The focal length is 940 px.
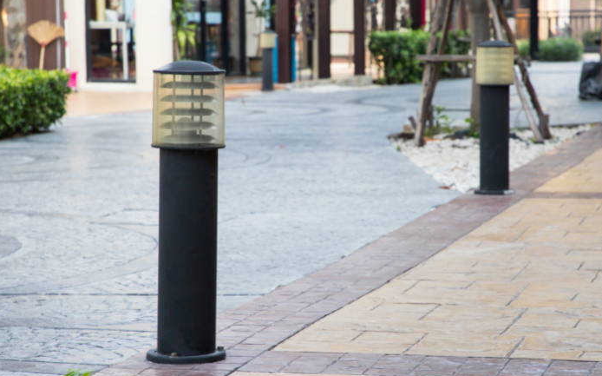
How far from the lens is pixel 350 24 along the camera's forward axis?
3235 cm

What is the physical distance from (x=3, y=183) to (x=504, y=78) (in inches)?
176

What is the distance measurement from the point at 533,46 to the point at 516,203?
2554cm

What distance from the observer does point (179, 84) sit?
136 inches

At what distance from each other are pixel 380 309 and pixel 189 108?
140cm

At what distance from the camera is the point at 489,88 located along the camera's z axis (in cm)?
745

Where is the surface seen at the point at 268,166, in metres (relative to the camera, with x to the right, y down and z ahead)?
(-0.33, -0.22, 9.51)

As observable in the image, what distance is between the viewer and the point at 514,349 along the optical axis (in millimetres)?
3611

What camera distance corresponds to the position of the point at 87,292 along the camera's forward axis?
15.7ft

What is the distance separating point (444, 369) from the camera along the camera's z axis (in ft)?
11.1

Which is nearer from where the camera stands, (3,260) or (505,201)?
(3,260)

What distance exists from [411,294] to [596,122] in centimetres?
933

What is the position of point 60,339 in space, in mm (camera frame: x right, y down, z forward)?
(-1013, 636, 3979)

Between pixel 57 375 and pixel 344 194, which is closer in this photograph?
pixel 57 375

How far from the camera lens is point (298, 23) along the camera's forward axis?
22.5 metres

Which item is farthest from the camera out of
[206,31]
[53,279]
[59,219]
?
[206,31]

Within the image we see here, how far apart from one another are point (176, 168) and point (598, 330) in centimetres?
185

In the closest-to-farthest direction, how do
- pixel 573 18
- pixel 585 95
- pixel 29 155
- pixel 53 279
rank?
1. pixel 53 279
2. pixel 29 155
3. pixel 585 95
4. pixel 573 18

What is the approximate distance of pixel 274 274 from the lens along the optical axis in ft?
16.8

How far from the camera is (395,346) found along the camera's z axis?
12.1ft

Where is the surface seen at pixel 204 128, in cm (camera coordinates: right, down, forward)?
(-35, -22, 346)

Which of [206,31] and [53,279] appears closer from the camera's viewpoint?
[53,279]

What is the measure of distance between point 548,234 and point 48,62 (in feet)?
51.3
